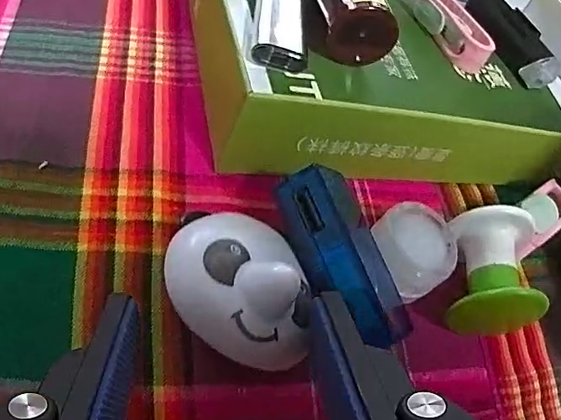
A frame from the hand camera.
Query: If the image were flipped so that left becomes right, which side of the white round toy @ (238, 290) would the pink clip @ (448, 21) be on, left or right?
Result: Left.
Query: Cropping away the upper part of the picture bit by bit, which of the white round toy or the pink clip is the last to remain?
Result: The white round toy.
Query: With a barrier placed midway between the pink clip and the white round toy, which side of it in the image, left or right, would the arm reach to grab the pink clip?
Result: Right.
